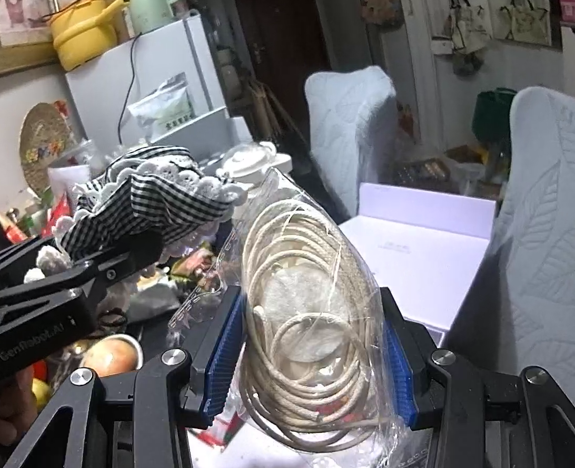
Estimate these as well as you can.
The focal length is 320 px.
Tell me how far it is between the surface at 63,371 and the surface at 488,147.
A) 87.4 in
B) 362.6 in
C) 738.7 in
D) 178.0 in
A) 87.4 in
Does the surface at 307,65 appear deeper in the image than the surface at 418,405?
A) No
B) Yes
B) Yes
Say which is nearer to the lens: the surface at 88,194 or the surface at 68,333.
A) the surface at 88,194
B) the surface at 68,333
B) the surface at 68,333
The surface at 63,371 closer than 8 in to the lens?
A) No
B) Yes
A) No
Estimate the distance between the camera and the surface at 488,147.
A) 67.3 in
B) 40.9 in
A) 67.3 in
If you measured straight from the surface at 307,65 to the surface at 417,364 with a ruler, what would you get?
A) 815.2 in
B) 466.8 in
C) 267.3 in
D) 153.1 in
D) 153.1 in
